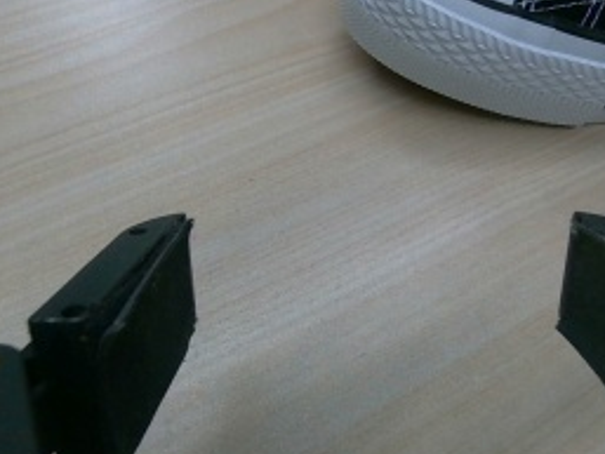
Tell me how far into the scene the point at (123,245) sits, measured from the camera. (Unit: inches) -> 3.4 inches.
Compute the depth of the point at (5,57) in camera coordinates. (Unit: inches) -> 7.1 inches.
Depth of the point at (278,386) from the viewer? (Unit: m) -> 0.121 meters.
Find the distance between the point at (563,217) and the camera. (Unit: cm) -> 14.3 centimeters.
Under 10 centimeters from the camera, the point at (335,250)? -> No.
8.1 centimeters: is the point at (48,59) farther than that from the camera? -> Yes.
